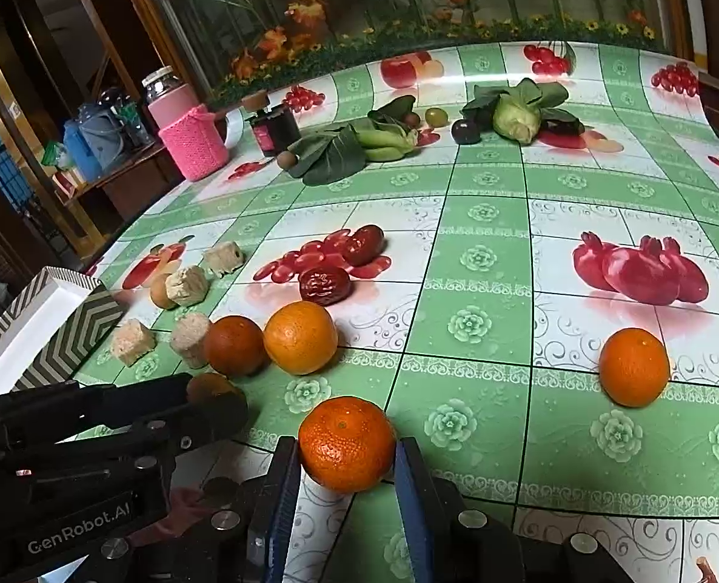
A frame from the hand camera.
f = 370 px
Question: Is it the spot at pixel [287, 271] or the spot at pixel [604, 417] that's farther from the camera?
Answer: spot at pixel [287, 271]

Question: Depth to the mandarin seen at [347, 451], please. (Unit: inches)
Answer: 4.1

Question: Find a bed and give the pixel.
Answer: can't see any bed

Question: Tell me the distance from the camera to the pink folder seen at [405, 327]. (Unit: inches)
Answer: pink folder not visible

